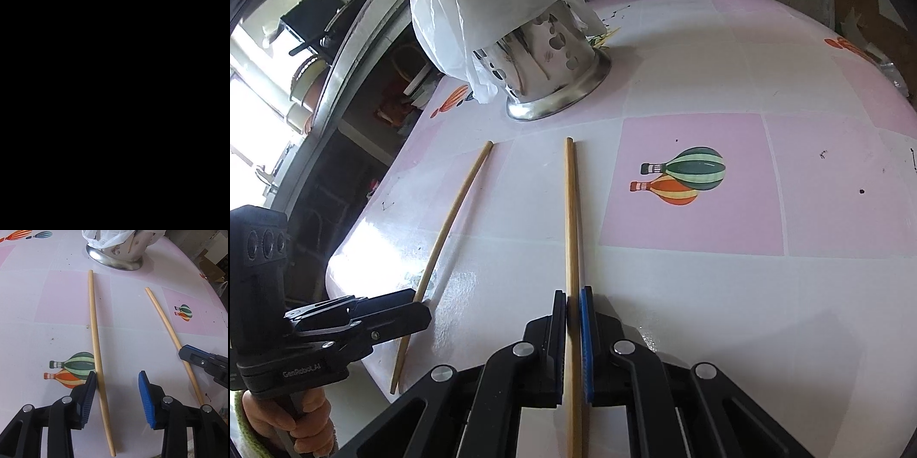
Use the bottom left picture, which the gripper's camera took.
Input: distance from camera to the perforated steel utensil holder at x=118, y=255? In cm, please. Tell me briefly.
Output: The distance from the camera to the perforated steel utensil holder at x=118, y=255 is 19.3 cm.
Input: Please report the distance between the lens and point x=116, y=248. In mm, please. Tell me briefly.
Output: Point x=116, y=248 has a depth from the camera of 179 mm.
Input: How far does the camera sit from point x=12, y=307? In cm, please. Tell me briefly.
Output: The distance between the lens and point x=12, y=307 is 13.1 cm.
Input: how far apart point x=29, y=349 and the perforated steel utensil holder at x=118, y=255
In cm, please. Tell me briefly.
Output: Point x=29, y=349 and the perforated steel utensil holder at x=118, y=255 are 19.7 cm apart.
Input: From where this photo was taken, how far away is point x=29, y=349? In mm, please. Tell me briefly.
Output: From the viewpoint of this photo, point x=29, y=349 is 124 mm away.
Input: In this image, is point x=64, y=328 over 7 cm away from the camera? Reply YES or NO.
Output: YES
